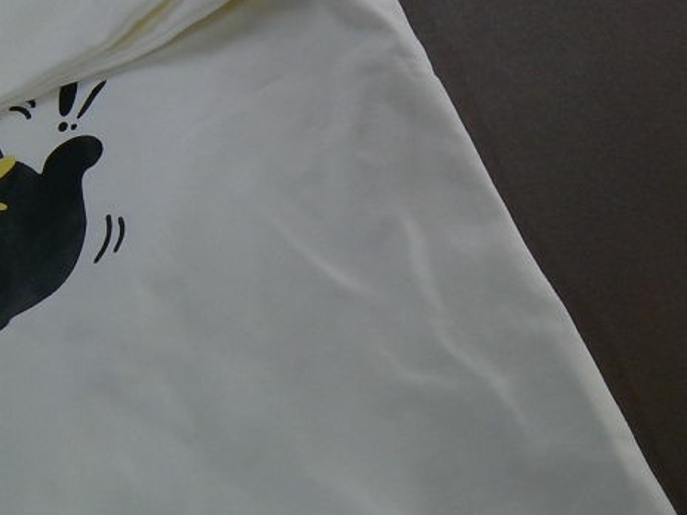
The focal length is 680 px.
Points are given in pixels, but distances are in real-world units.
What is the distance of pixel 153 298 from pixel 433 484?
0.130 m

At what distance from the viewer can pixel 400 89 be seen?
27.0 cm

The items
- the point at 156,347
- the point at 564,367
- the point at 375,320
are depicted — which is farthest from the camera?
the point at 156,347

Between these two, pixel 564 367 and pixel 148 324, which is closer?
pixel 564 367

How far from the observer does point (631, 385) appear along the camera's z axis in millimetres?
220

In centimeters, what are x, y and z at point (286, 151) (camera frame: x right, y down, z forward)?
(-2.3, -4.3, 27.8)

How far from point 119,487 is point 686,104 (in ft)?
0.811

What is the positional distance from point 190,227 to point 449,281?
4.27 inches

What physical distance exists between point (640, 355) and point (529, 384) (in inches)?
1.43

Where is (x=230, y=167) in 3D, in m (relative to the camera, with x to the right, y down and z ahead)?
(-0.047, -0.037, 0.282)

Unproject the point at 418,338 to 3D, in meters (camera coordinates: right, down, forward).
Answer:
(0.026, 0.028, 0.240)

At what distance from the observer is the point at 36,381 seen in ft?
0.912

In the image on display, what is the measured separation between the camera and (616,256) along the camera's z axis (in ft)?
0.764

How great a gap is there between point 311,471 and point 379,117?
0.136 m

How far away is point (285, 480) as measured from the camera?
9.39 inches

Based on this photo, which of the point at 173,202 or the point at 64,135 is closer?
the point at 173,202

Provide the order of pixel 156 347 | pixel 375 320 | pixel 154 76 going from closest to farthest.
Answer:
pixel 375 320 < pixel 156 347 < pixel 154 76

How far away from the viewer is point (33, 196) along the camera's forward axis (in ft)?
1.008

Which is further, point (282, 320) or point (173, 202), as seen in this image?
point (173, 202)

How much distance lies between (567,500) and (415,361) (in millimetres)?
64

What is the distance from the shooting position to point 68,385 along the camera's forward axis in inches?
10.75

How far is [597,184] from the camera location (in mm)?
242

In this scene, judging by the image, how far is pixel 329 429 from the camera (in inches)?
9.43
